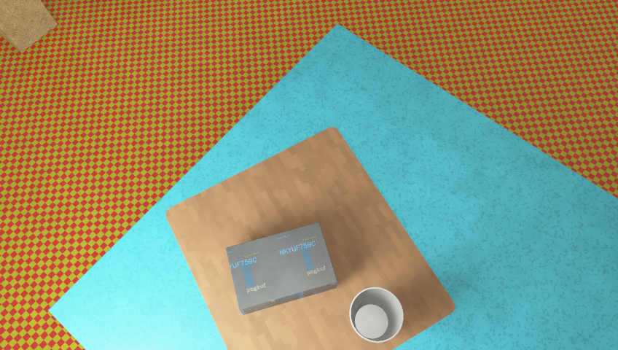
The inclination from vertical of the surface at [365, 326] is 90°.
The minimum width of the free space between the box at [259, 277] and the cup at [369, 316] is 0.051 meters.
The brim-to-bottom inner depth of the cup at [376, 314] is 0.093 meters.
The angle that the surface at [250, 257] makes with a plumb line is 90°.
